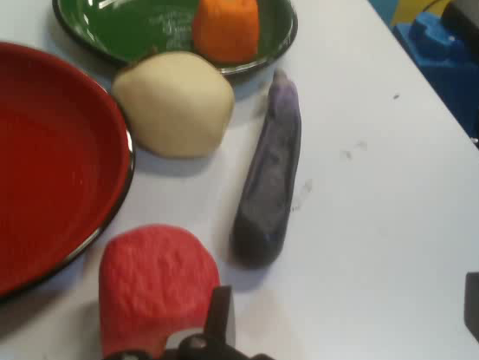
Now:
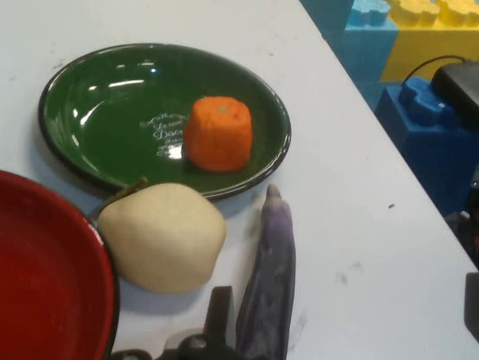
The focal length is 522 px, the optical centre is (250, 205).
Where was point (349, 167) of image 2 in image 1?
[355, 64]
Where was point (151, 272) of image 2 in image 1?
[163, 132]
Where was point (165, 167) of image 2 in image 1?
hidden
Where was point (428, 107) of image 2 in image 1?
[438, 40]
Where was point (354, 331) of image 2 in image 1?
[357, 197]
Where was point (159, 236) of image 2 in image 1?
[170, 94]
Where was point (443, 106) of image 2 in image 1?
[452, 39]
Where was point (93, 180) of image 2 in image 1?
[106, 57]
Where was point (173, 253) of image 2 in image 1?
[184, 111]
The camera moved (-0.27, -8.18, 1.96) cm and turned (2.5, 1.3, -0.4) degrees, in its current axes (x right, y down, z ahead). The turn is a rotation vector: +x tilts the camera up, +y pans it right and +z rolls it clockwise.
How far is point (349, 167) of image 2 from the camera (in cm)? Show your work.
Match in image 1: (355, 64)
Lens distortion: small
With the camera's turn undone = (355, 64) rotated by (-2.5, -1.3, 0.4) degrees = (343, 89)
Disparity in y = 89 − 167 = -78 px
Pixels from centre = 89 − 205 = -116 px
Depth = (focal length × move down − pixels from centre × move ahead) ÷ disparity = (522 × (-8.18) − (-116) × 1.96) ÷ (-78) = (-4269.96 − (-227.36)) ÷ (-78) = -4042.6 ÷ (-78) = 51.8 cm
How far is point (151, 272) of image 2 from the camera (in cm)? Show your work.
Match in image 1: (163, 132)
Lens distortion: small
With the camera's turn undone = (163, 132) rotated by (-2.5, -1.3, 0.4) degrees = (152, 154)
Disparity in y = 154 − 272 = -118 px
Pixels from centre = 154 − 205 = -51 px
Depth = (focal length × move down − pixels from centre × move ahead) ÷ disparity = (522 × (-8.18) − (-51) × 1.96) ÷ (-118) = (-4269.96 − (-99.96)) ÷ (-118) = -4170 ÷ (-118) = 35.3 cm
